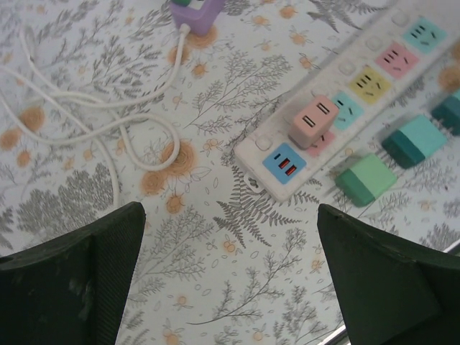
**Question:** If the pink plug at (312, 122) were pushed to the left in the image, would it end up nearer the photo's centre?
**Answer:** Yes.

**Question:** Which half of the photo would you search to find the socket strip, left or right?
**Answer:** Right.

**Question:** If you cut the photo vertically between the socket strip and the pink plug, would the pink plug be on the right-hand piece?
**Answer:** No.

